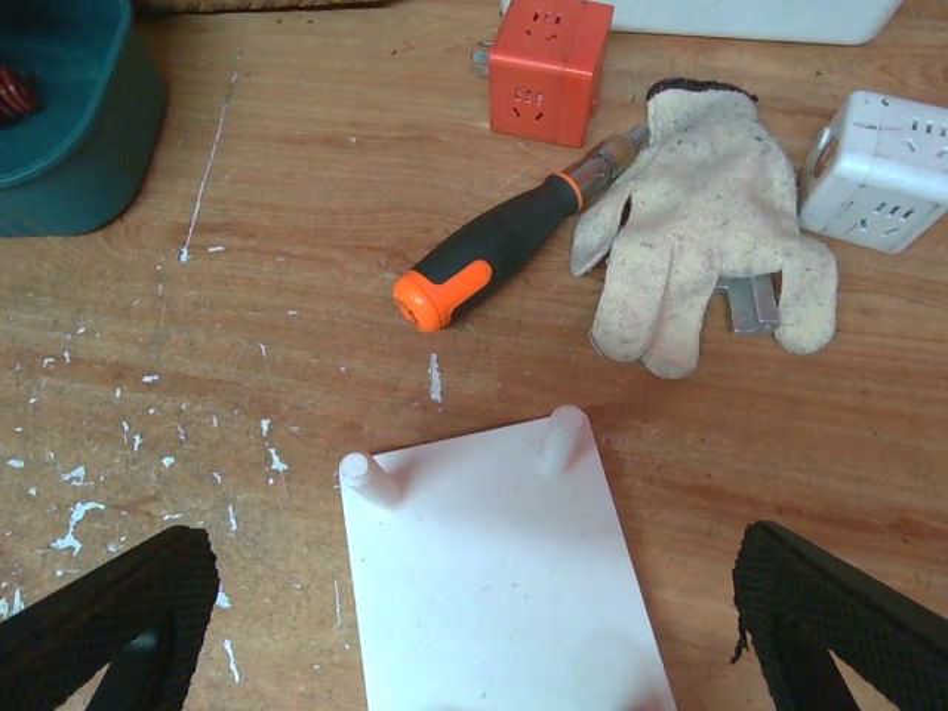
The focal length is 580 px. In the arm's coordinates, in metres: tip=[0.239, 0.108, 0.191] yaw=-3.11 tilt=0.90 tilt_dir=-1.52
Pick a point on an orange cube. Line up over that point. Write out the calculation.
Orange cube: at (551, 67)
Going straight down, the gripper lands at: (490, 593)
Error right in the picture ≈ 0.037 m
Error up in the picture ≈ 0.259 m
Picture right, in the arm's axes = (cos(yaw), sin(yaw)) = (cos(-3.11), sin(-3.11)) = (-1.000, -0.032)
Picture up, in the arm's axes = (-sin(yaw), cos(yaw)) = (0.032, -1.000)
Move = error right · picture right + error up · picture up = 0.037 · (-1.000, -0.032) + 0.259 · (0.032, -1.000) = (-0.029, -0.260) m
New position = tip + move = (0.239, 0.108) + (-0.029, -0.260) = (0.210, -0.152) m
Length of the move = √((-0.029)² + (-0.260)²) = 0.262 m
Lined up before the move (within 0.02 m)? 0.262 ≥ 0.02, so no
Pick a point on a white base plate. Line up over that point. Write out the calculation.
White base plate: at (489, 622)
Going straight down, the gripper lands at: (490, 593)
Error right in the picture ≈ 0.000 m
Error up in the picture ≈ -0.012 m
Picture right, in the arm's axes = (cos(yaw), sin(yaw)) = (cos(-3.11), sin(-3.11)) = (-1.000, -0.032)
Picture up, in the arm's axes = (-sin(yaw), cos(yaw)) = (0.032, -1.000)
Move = error right · picture right + error up · picture up = 0.000 · (-1.000, -0.032) + (-0.012) · (0.032, -1.000) = (0.000, 0.012) m
New position = tip + move = (0.239, 0.108) + (0.000, 0.012) = (0.239, 0.120) m
Length of the move = √(0.000² + 0.012²) = 0.012 m
Lined up before the move (within 0.02 m)? 0.012 < 0.02, so yes
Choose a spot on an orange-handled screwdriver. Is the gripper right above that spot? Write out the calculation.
Orange-handled screwdriver: at (489, 259)
Going straight down, the gripper lands at: (490, 593)
Error right in the picture ≈ 0.002 m
Error up in the picture ≈ 0.154 m
Picture right, in the arm's axes = (cos(yaw), sin(yaw)) = (cos(-3.11), sin(-3.11)) = (-1.000, -0.032)
Picture up, in the arm's axes = (-sin(yaw), cos(yaw)) = (0.032, -1.000)
Move = error right · picture right + error up · picture up = 0.002 · (-1.000, -0.032) + 0.154 · (0.032, -1.000) = (0.003, -0.154) m
New position = tip + move = (0.239, 0.108) + (0.003, -0.154) = (0.242, -0.046) m
Length of the move = √(0.003² + (-0.154)²) = 0.154 m
Lined up (within 0.02 m)? 0.154 ≥ 0.02, so no
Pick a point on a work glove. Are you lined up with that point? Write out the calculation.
Work glove: at (696, 252)
Going straight down, the gripper lands at: (490, 593)
Error right in the picture ≈ 0.102 m
Error up in the picture ≈ 0.151 m
Picture right, in the arm's axes = (cos(yaw), sin(yaw)) = (cos(-3.11), sin(-3.11)) = (-1.000, -0.032)
Picture up, in the arm's axes = (-sin(yaw), cos(yaw)) = (0.032, -1.000)
Move = error right · picture right + error up · picture up = 0.102 · (-1.000, -0.032) + 0.151 · (0.032, -1.000) = (-0.097, -0.154) m
New position = tip + move = (0.239, 0.108) + (-0.097, -0.154) = (0.142, -0.046) m
Length of the move = √((-0.097)² + (-0.154)²) = 0.182 m
Lined up (within 0.02 m)? 0.182 ≥ 0.02, so no
